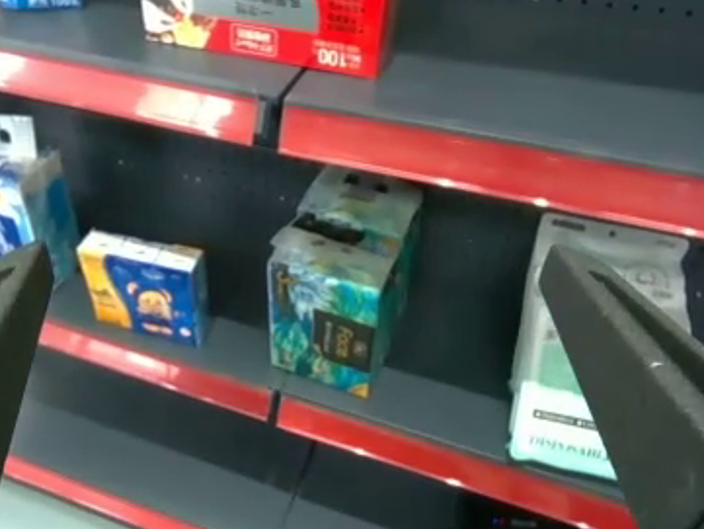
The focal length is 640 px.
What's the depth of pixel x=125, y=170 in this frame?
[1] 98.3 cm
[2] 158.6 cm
1
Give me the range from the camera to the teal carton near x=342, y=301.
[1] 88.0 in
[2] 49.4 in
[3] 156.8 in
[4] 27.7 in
4
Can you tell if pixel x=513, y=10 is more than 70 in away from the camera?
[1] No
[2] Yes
1
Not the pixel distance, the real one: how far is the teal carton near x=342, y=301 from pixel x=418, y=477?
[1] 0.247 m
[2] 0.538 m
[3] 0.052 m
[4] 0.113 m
2
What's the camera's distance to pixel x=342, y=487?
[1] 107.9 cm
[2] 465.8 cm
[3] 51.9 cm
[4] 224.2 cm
1
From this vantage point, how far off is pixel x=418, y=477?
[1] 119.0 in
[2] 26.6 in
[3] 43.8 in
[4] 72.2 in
3
